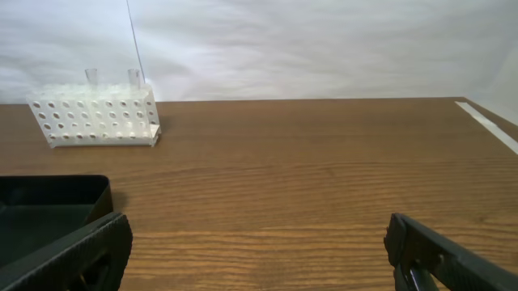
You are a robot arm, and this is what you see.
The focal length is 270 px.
Lateral offset direction of the white perforated plastic test-tube rack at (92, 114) relative to the TCP: left or right? Reply in plain English.
Answer: The white perforated plastic test-tube rack is positioned to the gripper's left.
0.7 m forward along the gripper axis — would that still leave it short of the white perforated plastic test-tube rack?
Answer: No.
